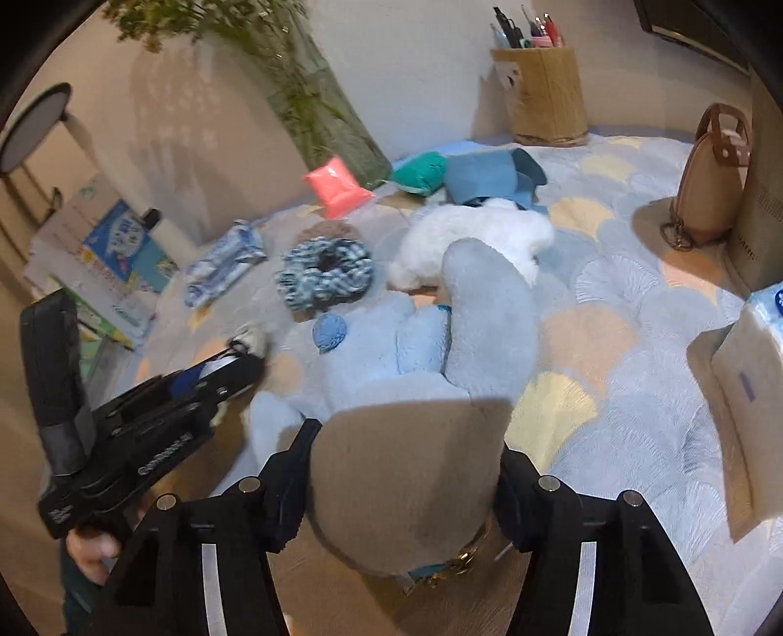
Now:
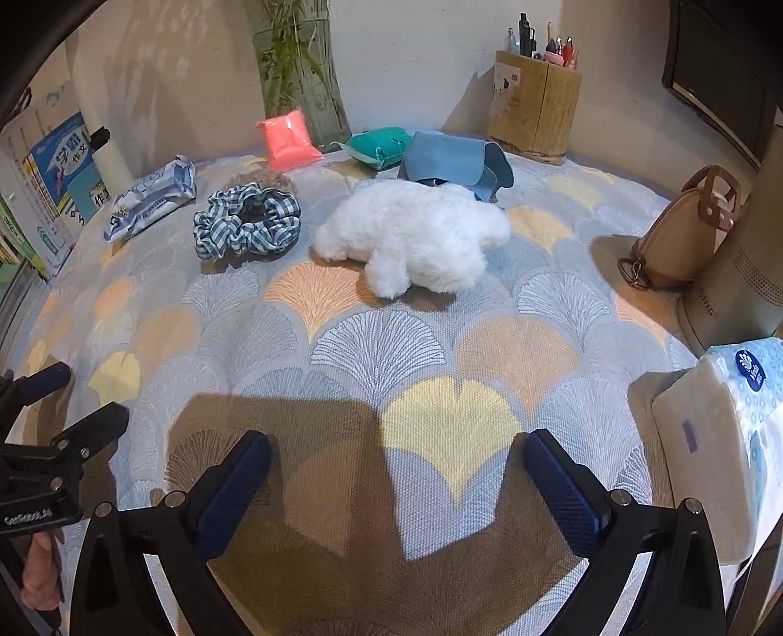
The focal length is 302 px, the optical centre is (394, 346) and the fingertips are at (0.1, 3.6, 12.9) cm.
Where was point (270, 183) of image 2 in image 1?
[335, 233]
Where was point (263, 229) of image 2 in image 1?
[341, 275]
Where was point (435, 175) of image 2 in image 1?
[477, 194]
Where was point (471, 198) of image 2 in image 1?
[513, 210]
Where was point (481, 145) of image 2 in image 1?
[508, 154]
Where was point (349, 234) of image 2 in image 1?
[417, 265]
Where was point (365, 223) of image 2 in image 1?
[428, 253]
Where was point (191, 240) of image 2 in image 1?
[275, 295]
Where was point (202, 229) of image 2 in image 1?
[286, 285]
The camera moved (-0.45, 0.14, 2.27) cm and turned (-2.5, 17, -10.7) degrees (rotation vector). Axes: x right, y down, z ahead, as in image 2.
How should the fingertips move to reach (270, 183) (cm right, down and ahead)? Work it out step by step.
Match in image 1: (335, 233)
Lens distortion: too large to triangulate
Estimated depth: about 16.2 cm
Right of the camera: about -8.0 cm
Down from the camera: about -10.5 cm
From the fingertips = (right, down, depth) - fingertips = (-8.0, -10.5, 16.2) - (0.1, 3.6, 12.9) = (-8.1, -14.1, 3.3) cm
If I closed now, would that point be between the fingertips? no
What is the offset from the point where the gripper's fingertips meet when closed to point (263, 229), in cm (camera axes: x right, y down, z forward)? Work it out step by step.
Match in image 1: (341, 275)
Lens distortion: too large to triangulate
Estimated depth: about 15.3 cm
Right of the camera: about -7.6 cm
Down from the camera: about -6.7 cm
From the fingertips = (right, down, depth) - fingertips = (-7.6, -6.7, 15.3) - (0.1, 3.6, 12.9) = (-7.7, -10.3, 2.4) cm
If I closed now, would that point be between the fingertips? no
